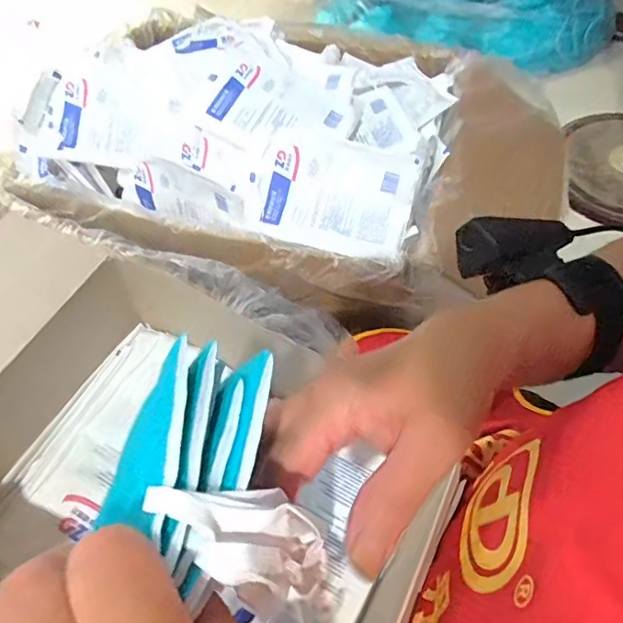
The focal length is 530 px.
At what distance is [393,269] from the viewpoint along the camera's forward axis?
56.2cm

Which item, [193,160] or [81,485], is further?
[193,160]

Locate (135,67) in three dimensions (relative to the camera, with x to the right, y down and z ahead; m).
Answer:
(-0.242, -0.336, 0.727)

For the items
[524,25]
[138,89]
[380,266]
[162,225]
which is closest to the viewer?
[380,266]

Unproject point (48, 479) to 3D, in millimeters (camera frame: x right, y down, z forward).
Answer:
(-189, 120, 381)

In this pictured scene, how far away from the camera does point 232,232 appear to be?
605 mm

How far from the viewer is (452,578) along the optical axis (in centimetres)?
28.6

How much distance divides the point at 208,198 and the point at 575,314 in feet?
1.53

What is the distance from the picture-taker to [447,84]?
733 millimetres

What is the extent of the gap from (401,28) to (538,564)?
6.485 feet

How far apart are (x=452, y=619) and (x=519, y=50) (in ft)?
6.54

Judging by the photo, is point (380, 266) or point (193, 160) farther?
point (193, 160)

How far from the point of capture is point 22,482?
1.271 ft

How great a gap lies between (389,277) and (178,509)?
428 mm

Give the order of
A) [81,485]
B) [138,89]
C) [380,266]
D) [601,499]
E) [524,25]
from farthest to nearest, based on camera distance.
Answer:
[524,25] → [138,89] → [380,266] → [81,485] → [601,499]

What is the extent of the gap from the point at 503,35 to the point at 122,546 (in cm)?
210.7

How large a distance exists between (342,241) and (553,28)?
1.68m

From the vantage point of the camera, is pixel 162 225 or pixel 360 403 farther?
pixel 162 225

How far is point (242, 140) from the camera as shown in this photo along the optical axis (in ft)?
2.08

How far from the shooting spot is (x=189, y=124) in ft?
2.17

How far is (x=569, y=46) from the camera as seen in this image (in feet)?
5.91

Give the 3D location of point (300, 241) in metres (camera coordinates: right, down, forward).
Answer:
(-0.012, -0.080, 0.599)

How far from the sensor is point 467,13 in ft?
6.10
